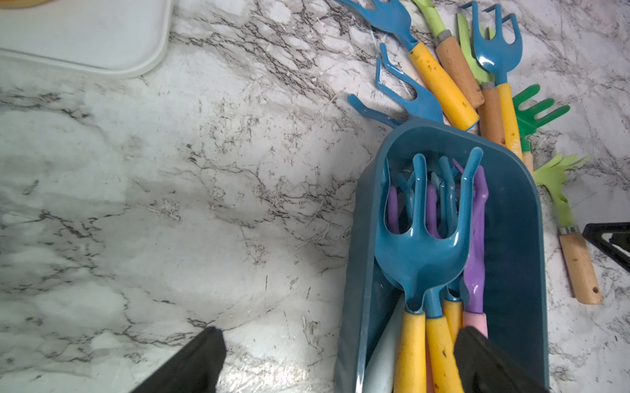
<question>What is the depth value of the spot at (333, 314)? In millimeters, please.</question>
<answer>202 millimeters</answer>
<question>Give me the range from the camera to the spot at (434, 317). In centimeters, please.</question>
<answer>17.6 centimeters</answer>
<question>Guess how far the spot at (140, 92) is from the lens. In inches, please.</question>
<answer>7.6 inches</answer>
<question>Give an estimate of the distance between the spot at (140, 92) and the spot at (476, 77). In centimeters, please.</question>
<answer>34.0 centimeters</answer>
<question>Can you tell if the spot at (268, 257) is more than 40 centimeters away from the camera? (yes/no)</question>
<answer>no</answer>
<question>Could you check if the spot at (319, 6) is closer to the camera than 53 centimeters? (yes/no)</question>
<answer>yes</answer>
